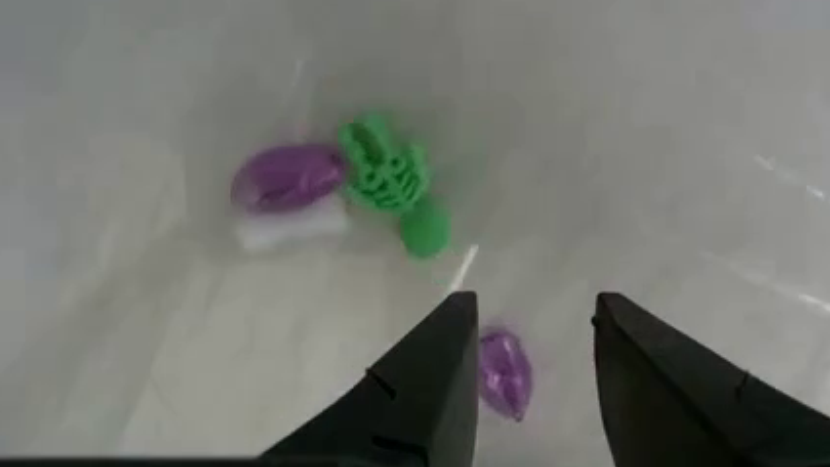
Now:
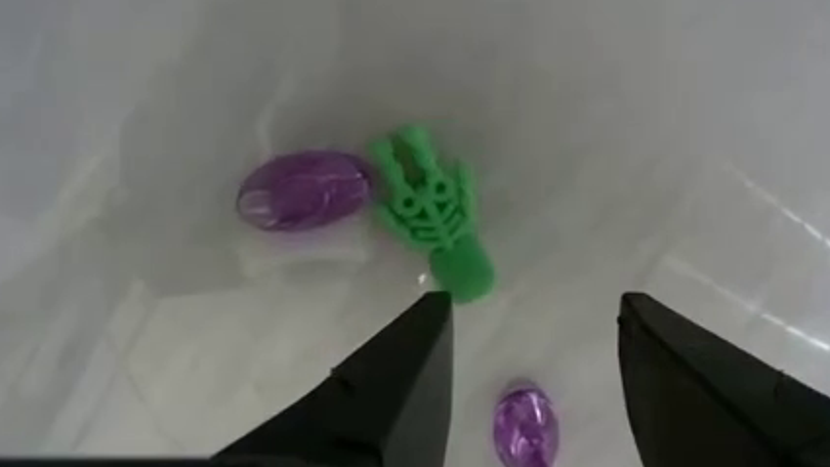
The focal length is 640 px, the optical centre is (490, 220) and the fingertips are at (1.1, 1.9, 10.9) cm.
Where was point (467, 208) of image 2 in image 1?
[420, 175]
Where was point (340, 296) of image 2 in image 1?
[327, 262]
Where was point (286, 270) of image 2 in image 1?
[278, 245]
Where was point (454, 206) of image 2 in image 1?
[408, 175]
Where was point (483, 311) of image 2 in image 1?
[451, 267]
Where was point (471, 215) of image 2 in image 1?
[424, 181]
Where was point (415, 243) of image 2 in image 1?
[381, 211]
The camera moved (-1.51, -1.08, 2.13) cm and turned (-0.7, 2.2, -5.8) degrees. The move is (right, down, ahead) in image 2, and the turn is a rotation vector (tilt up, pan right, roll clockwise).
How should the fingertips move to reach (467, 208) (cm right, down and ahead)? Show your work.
Match in image 1: (420, 175)
Lens distortion: small
With the camera's turn undone = (420, 175) rotated by (0.7, -2.2, 5.8) degrees = (400, 159)
Shift in x = 400 - 467 = -67 px
Pixels from centre = 400 - 490 = -90 px
Depth = (focal length × move right - pixels from centre × move ahead) / shift = (640 × (-1.51) - (-90) × 2.13) / (-67) = (-966.4 - (-191.7)) / (-67) = -774.7 / (-67) = 11.6 cm
Right of the camera = (x - centre x) × depth / focal length = (467 - 490) × 11.6 / 640 = -0.4 cm
Down from the camera = (y - centre y) × depth / focal length = (208 - 220) × 11.6 / 640 = -0.2 cm
From the fingertips = (right, down, depth) - fingertips = (-0.4, -0.2, 11.6) - (1.1, 1.9, 10.9) = (-1.5, -2.1, 0.7) cm
Between the fingers? maybe
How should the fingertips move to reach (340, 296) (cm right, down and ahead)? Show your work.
Match in image 1: (327, 262)
Lens distortion: small
With the camera's turn undone = (327, 262) rotated by (0.7, -2.2, 5.8) degrees = (298, 236)
Shift in y = 236 - 296 = -60 px
Pixels from centre = 236 - 220 = 16 px
Depth = (focal length × move down - pixels from centre × move ahead) / shift = (640 × (-1.08) - 16 × 2.13) / (-60) = (-691.2 - 34.08) / (-60) = -725.28 / (-60) = 12.1 cm
Right of the camera = (x - centre x) × depth / focal length = (340 - 490) × 12.1 / 640 = -2.8 cm
Down from the camera = (y - centre y) × depth / focal length = (296 - 220) × 12.1 / 640 = 1.4 cm
From the fingertips = (right, down, depth) - fingertips = (-2.8, 1.4, 12.1) - (1.1, 1.9, 10.9) = (-3.9, -0.5, 1.2) cm
Between the fingers? maybe
